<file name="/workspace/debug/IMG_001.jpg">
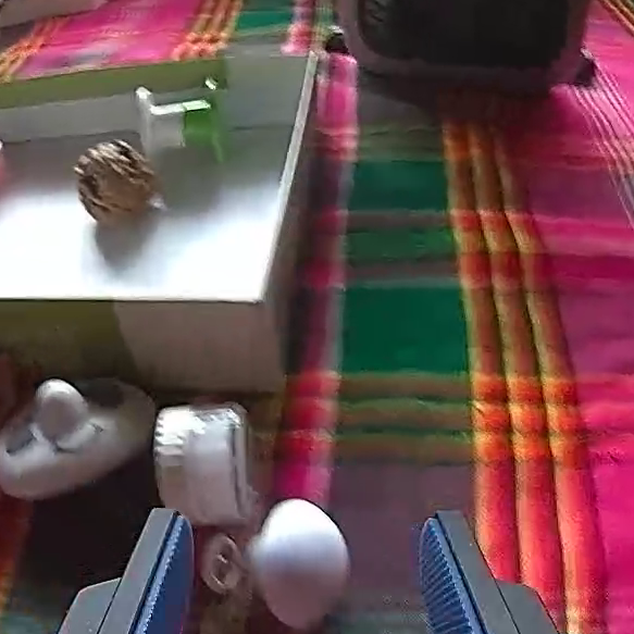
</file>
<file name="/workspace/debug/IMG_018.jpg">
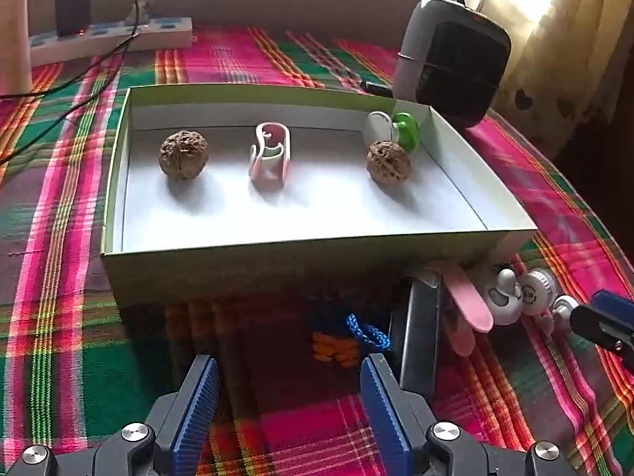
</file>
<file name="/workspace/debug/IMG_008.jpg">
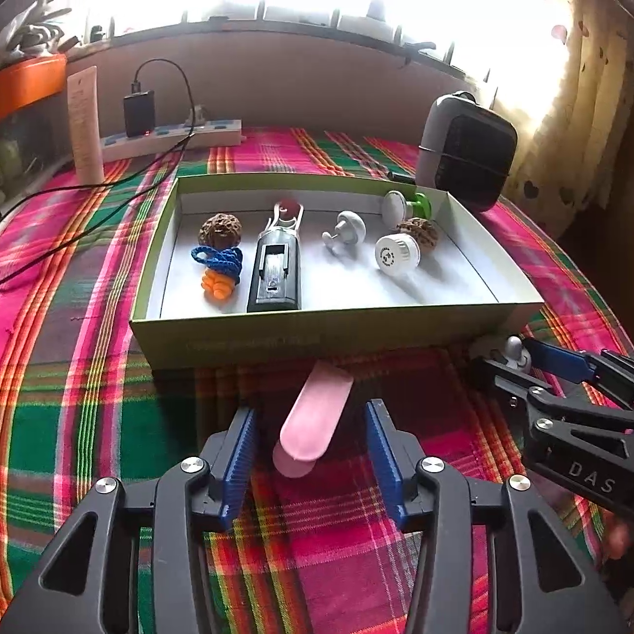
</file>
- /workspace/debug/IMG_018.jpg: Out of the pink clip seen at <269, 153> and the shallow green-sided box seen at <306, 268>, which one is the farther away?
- the pink clip
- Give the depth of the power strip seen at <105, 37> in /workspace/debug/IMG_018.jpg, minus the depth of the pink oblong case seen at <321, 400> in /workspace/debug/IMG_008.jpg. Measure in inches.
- 7.2 inches
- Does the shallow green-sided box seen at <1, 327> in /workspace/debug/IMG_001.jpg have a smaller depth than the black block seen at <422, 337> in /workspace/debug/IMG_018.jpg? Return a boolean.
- false
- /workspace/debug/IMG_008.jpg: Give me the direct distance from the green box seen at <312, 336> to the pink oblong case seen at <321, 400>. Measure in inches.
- 1.2 inches
